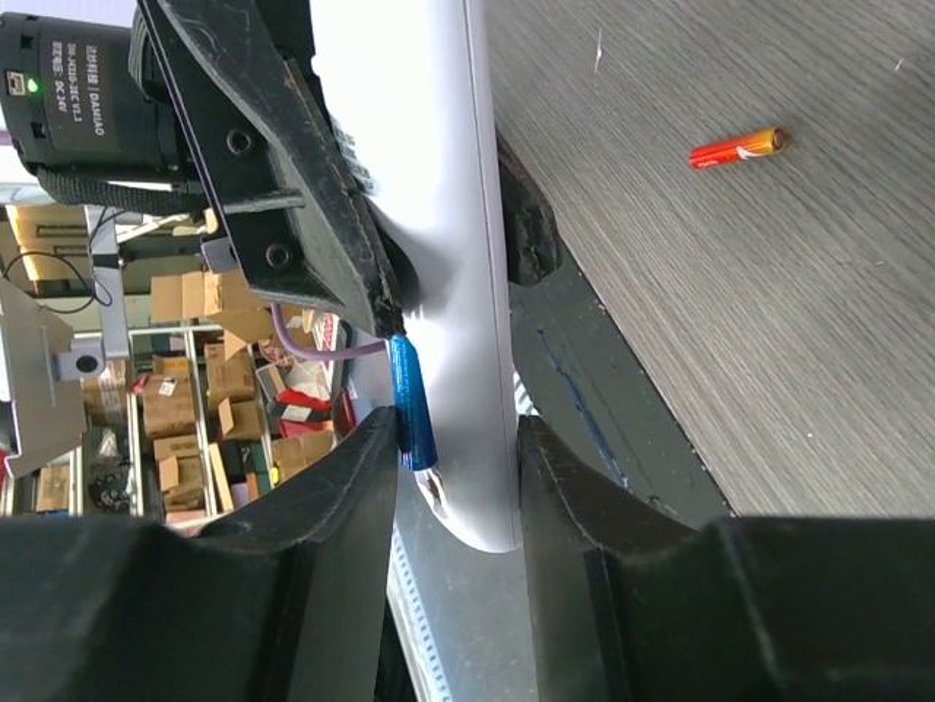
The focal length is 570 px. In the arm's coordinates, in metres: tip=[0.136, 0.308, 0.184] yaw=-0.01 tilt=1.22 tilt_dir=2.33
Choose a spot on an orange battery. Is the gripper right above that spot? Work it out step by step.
Orange battery: pixel (757, 145)
Spot straight below the gripper: (835, 371)
Error right in the picture ≈ -0.032 m
Error up in the picture ≈ 0.092 m
Picture right, in the arm's axes = (cos(yaw), sin(yaw)) = (cos(-0.01), sin(-0.01)) = (1.000, -0.010)
Picture up, in the arm's axes = (-sin(yaw), cos(yaw)) = (0.010, 1.000)
Move = error right × picture right + error up × picture up = -0.032 × (1.000, -0.010) + 0.092 × (0.010, 1.000) = (-0.031, 0.092) m
Target = tip + move = (0.136, 0.308) + (-0.031, 0.092) = (0.105, 0.400) m
Length of the move = √((-0.031)² + 0.092²) = 0.097 m
Lined up (within 0.02 m)? 0.097 ≥ 0.02, so no
